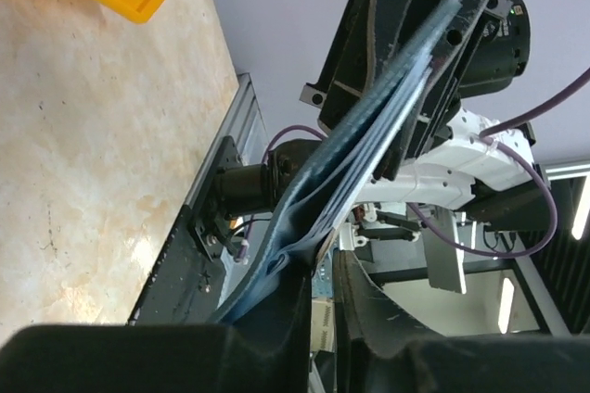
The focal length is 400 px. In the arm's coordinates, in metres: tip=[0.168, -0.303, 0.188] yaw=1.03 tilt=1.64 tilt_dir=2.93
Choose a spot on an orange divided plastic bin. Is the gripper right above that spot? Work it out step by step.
Orange divided plastic bin: at (123, 3)
Going straight down, the gripper lands: left of the image
Error right in the image ≈ -0.103 m, after correcting for the viewing angle (in raw pixels, the point is right of the landing spot)
Error up in the image ≈ 0.210 m
Image right, in the arm's axes = (cos(yaw), sin(yaw)) = (cos(1.03), sin(1.03)) = (0.515, 0.857)
Image up, in the arm's axes = (-sin(yaw), cos(yaw)) = (-0.857, 0.515)
Move = error right × image right + error up × image up = -0.103 × (0.515, 0.857) + 0.210 × (-0.857, 0.515) = (-0.233, 0.020) m
Goal = tip + move = (0.168, -0.303) + (-0.233, 0.020) = (-0.065, -0.283) m
Distance to move = √((-0.233)² + 0.020²) = 0.234 m
Lined up (within 0.02 m)? 0.234 ≥ 0.02, so no
